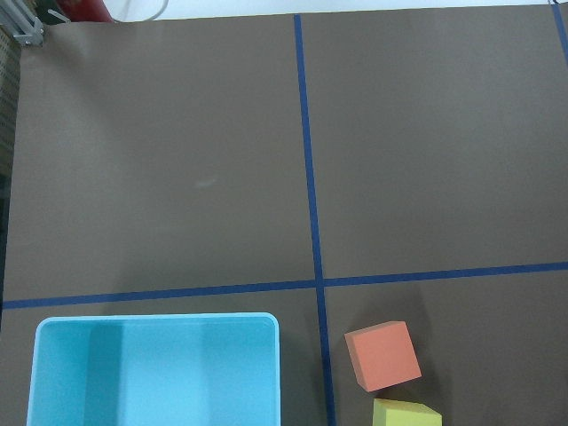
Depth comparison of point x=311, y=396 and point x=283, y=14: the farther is point x=283, y=14.
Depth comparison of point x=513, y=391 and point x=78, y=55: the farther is point x=78, y=55.
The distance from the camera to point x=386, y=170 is 22.4 inches.
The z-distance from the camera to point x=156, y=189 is 21.9 inches.
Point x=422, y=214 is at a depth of 21.9 inches.
